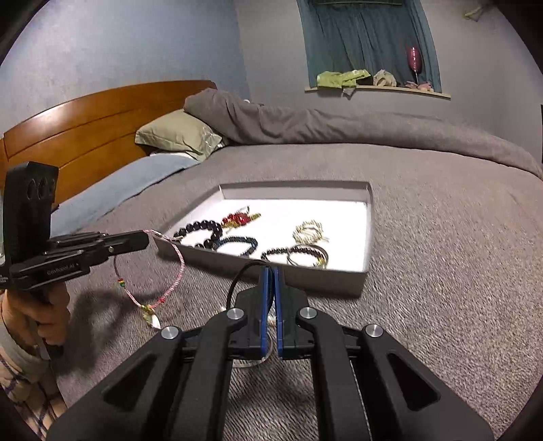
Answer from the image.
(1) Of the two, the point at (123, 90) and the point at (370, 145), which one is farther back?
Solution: the point at (123, 90)
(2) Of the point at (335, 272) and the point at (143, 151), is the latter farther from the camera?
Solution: yes
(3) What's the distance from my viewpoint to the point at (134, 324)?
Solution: about 0.172 m
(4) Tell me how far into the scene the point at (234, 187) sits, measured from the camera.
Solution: about 0.414 m
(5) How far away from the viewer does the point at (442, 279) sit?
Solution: about 0.150 m
